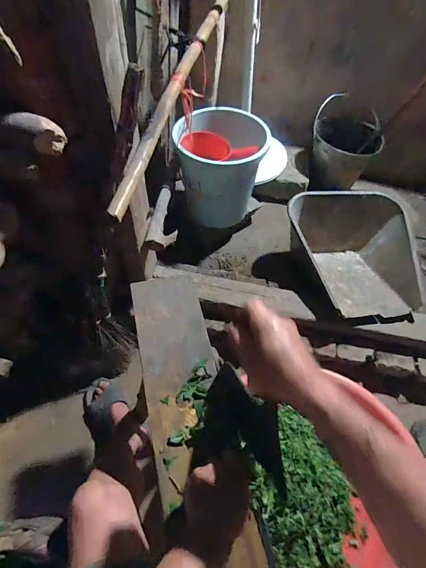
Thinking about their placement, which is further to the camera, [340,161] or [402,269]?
[340,161]

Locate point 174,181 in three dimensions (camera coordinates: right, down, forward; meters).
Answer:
(-0.137, -0.368, 1.167)

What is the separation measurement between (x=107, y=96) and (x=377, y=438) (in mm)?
620

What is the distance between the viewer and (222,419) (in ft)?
1.872

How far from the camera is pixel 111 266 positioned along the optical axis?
81.7cm

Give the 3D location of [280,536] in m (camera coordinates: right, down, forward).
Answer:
(0.156, 0.581, 0.750)

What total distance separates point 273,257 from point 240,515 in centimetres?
100.2

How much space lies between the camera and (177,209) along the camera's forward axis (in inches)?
46.70

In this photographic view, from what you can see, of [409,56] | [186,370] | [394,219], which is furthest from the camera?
[409,56]

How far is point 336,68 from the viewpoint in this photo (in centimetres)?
147.1

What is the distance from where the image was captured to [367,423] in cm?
28.9

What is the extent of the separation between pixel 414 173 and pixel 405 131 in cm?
23.1

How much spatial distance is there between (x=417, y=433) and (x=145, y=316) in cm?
93.9

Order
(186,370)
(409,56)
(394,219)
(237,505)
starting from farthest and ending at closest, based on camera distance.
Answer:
1. (409,56)
2. (394,219)
3. (186,370)
4. (237,505)

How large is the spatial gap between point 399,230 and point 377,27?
2.831 feet

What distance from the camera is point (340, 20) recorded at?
1345 millimetres

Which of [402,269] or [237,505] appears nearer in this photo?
[237,505]

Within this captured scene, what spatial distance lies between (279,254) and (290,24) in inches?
38.55

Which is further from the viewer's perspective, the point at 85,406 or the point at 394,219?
the point at 394,219

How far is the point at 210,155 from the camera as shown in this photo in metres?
1.177

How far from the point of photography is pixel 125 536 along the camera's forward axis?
466 millimetres

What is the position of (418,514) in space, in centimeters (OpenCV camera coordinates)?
(16.5, 18.4, 26.1)

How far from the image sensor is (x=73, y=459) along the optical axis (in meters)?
0.959
